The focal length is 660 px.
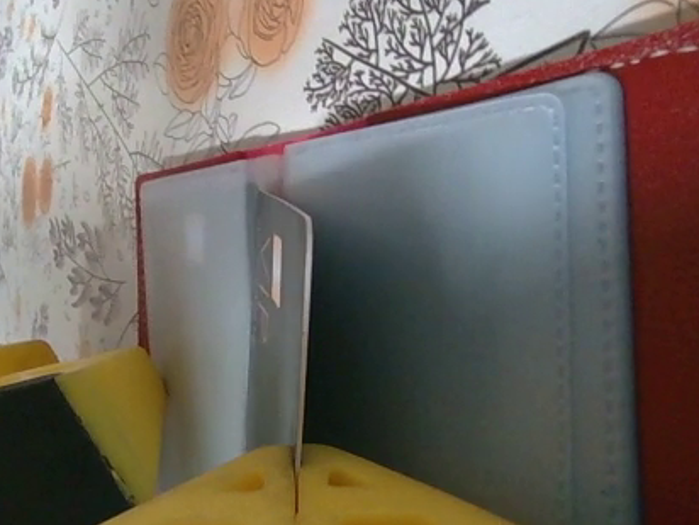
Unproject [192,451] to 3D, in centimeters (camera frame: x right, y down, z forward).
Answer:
(-3.7, 4.4, 15.5)

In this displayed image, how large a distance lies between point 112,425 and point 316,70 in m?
0.085

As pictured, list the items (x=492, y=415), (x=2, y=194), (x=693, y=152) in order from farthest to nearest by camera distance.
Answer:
(x=2, y=194)
(x=492, y=415)
(x=693, y=152)

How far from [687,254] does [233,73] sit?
11.5cm

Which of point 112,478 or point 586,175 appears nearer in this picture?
point 586,175

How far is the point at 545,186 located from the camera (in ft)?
0.261

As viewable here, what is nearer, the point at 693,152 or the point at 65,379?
the point at 693,152

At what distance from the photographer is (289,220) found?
0.343ft

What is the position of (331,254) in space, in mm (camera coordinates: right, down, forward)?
(-3, -2, 114)

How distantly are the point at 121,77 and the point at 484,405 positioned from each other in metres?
0.183

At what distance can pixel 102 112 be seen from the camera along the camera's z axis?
239 millimetres

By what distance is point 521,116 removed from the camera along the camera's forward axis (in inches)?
3.23

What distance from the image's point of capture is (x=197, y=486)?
7.8 centimetres

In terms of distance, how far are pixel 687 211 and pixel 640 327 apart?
0.013 meters

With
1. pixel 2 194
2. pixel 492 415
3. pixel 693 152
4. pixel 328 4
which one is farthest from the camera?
pixel 2 194

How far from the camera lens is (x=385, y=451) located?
0.346ft

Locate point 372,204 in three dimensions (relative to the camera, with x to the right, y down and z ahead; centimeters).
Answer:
(0.3, -0.9, 10.5)

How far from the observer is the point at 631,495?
7.4 centimetres

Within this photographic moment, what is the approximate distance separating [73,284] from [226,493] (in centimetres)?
21.7

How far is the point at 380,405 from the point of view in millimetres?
106

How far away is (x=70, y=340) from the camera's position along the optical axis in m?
0.272
